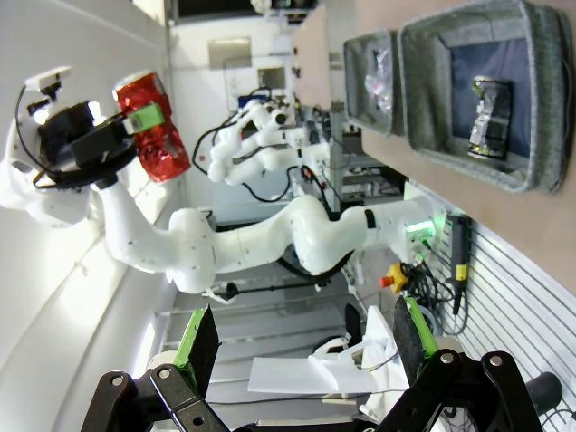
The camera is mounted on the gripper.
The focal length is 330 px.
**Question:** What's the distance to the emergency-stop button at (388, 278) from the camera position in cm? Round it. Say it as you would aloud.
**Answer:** One hundred seven centimetres.

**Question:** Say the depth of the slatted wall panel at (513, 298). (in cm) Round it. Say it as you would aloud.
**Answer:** Fifty-six centimetres.

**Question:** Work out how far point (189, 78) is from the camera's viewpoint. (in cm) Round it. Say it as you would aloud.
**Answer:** Five hundred two centimetres.

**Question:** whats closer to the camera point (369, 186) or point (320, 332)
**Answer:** Point (369, 186).

